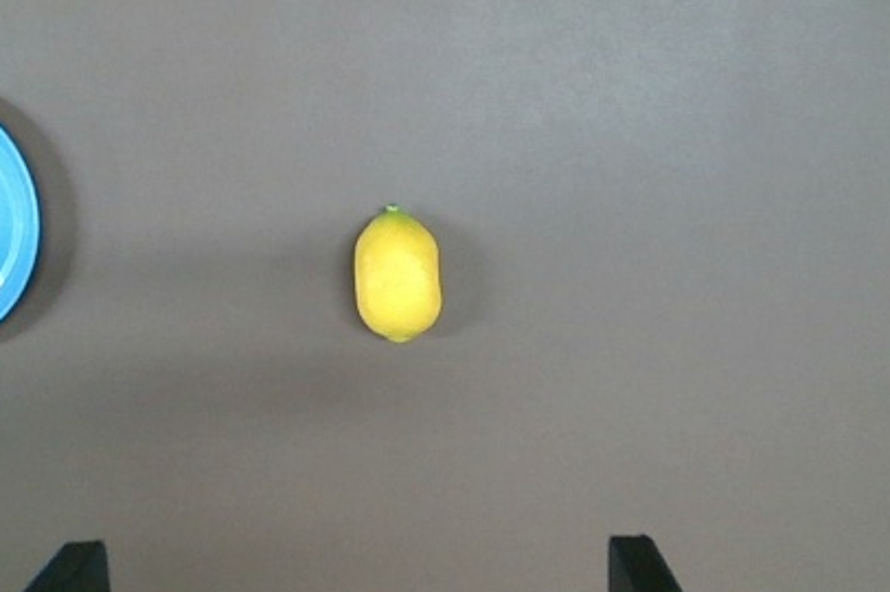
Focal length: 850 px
Compute the lateral displacement of the lemon seen at (397, 275) from the center of the fingertips.
right by 2 millimetres
Would a 200 millimetres advance of the TCP along its approach vector fall short of the lemon seen at (397, 275)? Return a boolean.
true
